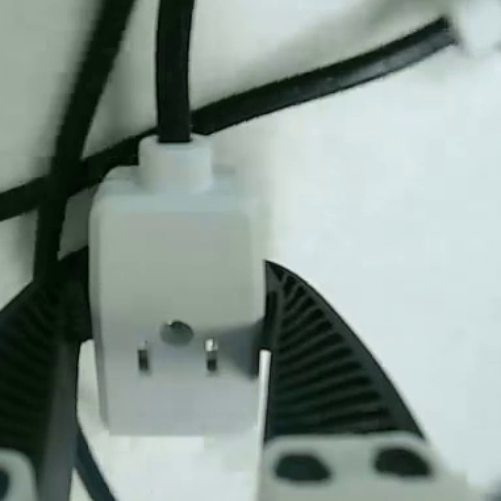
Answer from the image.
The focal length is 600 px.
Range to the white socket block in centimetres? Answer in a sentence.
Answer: The depth is 9.9 cm.
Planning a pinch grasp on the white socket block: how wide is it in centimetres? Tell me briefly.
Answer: Around 3.0 cm across.
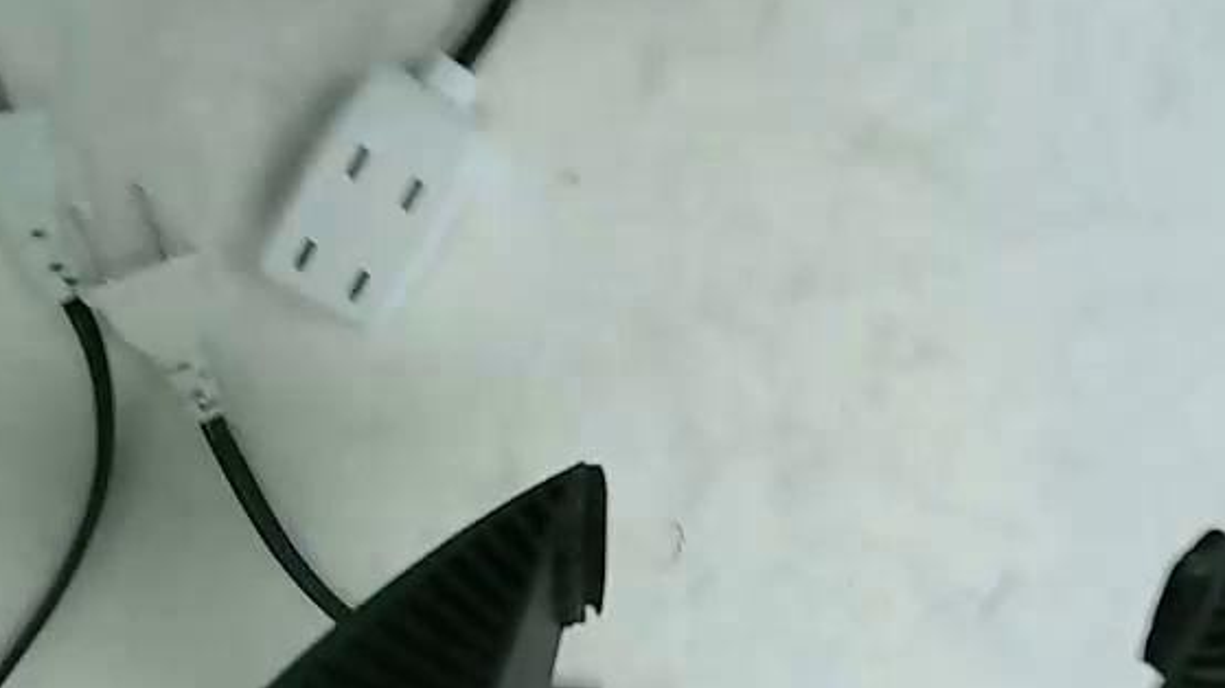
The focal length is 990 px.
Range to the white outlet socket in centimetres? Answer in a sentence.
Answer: The depth is 21.9 cm.
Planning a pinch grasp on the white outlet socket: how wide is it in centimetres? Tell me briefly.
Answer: Around 3.3 cm across.
